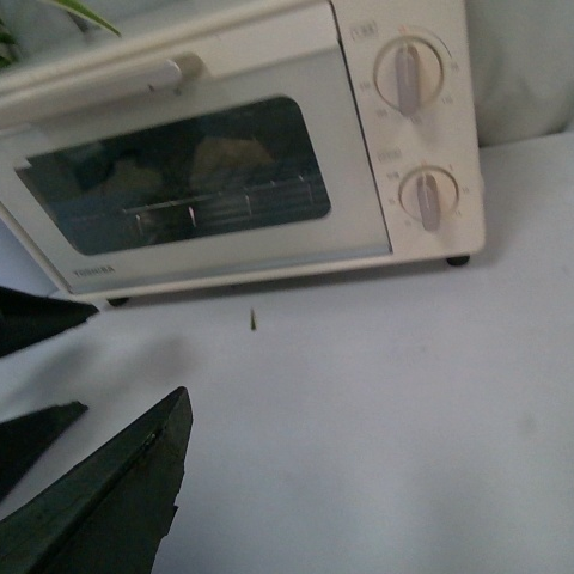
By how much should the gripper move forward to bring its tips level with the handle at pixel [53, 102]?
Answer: 217 mm.
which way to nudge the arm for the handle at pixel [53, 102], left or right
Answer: Left.
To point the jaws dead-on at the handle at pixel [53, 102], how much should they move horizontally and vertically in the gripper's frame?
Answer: 174 mm left, then 28 mm up.
